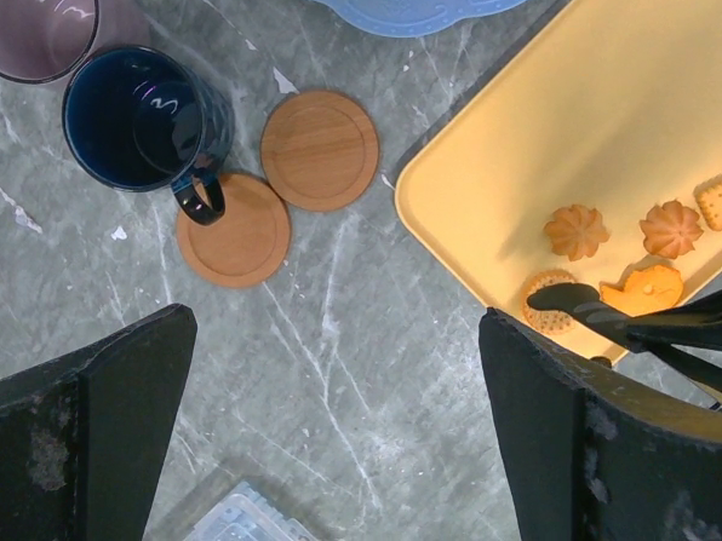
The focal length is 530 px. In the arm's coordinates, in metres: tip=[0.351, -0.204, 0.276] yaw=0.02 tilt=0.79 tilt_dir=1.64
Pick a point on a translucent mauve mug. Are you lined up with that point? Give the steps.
Translucent mauve mug: pixel (24, 13)
Spot straight below the gripper: (364, 241)
Error right in the picture ≈ -0.233 m
Error up in the picture ≈ 0.159 m
Picture right, in the arm's axes = (cos(yaw), sin(yaw)) = (cos(0.02), sin(0.02)) = (1.000, 0.020)
Picture up, in the arm's axes = (-sin(yaw), cos(yaw)) = (-0.020, 1.000)
Move = error right * picture right + error up * picture up = -0.233 * (1.000, 0.020) + 0.159 * (-0.020, 1.000) = (-0.236, 0.154) m
Target = tip + move = (0.351, -0.204) + (-0.236, 0.154) = (0.115, -0.050) m
Distance to move = sqrt((-0.236)^2 + 0.154^2) = 0.282 m
Lined up (within 0.02 m)? 0.282 >= 0.02, so no
